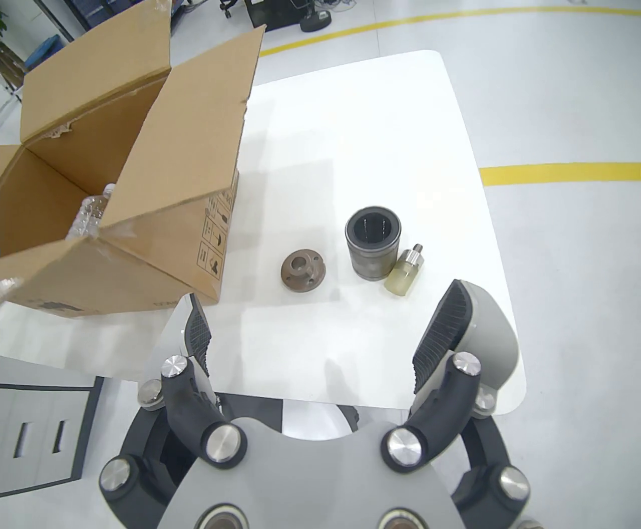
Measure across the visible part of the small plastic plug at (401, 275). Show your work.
True size: about 6.0 cm
Edge pixels: (392, 293), (420, 244)
Apparent size = sqrt((420 - 392)^2 + (293 - 244)^2) = 56 px
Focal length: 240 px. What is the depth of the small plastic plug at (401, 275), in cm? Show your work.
Depth = focal length * true size / apparent size = 240 * 6.0 / 56 = 25.7 cm
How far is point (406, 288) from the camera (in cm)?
24.9
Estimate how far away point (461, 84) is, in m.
1.25
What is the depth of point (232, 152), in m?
0.15
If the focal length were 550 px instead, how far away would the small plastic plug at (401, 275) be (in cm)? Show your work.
Depth = focal length * true size / apparent size = 550 * 6.0 / 56 = 58.9 cm
